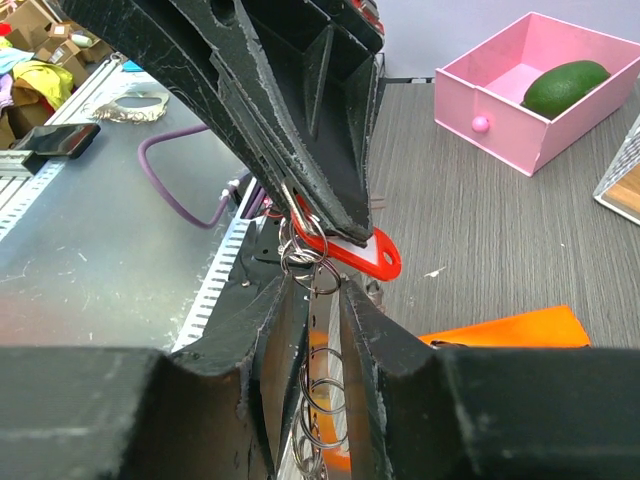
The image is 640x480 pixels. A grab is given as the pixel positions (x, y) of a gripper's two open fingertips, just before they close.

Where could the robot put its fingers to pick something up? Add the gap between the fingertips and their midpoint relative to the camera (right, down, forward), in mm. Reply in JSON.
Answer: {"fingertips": [[150, 159], [177, 154]], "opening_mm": 28, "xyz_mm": [-154, -81, 381]}

